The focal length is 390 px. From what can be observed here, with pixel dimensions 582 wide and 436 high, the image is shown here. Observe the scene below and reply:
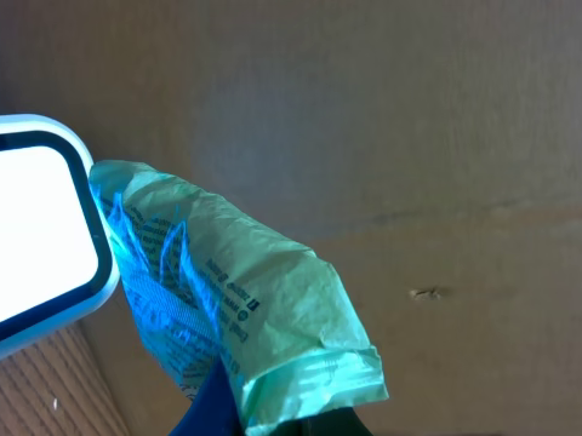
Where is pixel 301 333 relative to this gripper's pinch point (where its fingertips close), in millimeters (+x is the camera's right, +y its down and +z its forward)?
(4, -14, -25)

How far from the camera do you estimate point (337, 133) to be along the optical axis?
0.186 metres

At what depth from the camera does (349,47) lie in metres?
0.172

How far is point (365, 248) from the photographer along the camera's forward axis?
20.2 centimetres

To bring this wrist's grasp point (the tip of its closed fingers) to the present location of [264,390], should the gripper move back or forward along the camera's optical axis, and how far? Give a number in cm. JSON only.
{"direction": "back", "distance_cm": 3.0}

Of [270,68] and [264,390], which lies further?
[270,68]

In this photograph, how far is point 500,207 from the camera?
17.9 cm

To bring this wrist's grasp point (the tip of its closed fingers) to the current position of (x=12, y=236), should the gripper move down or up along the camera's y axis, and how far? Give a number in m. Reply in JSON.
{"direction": "up", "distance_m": 0.027}

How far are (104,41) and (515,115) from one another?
19.9cm

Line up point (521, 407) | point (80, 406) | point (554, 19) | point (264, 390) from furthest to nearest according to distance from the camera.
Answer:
point (80, 406) > point (521, 407) > point (554, 19) > point (264, 390)

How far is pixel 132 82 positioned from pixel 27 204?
0.086m

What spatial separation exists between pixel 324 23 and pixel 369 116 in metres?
0.045

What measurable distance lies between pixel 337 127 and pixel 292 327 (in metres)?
0.132

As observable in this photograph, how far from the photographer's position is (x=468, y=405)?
0.714 feet

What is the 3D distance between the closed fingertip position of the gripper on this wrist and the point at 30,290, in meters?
0.113

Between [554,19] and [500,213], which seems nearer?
[554,19]

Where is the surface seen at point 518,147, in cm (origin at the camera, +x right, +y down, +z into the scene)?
(9.7, -3.0, 16.9)

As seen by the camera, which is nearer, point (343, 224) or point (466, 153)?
point (466, 153)

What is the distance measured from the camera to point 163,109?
203 millimetres

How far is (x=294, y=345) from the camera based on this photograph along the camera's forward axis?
68 millimetres

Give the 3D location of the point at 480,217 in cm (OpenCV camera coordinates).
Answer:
(8.8, 0.0, 18.3)

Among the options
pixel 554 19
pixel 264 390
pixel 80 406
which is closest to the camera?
pixel 264 390

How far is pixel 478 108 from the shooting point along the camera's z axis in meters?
0.168

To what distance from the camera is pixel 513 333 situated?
7.78 inches

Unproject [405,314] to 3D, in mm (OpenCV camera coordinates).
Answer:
(60, 51, 209)

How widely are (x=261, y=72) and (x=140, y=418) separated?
0.259m
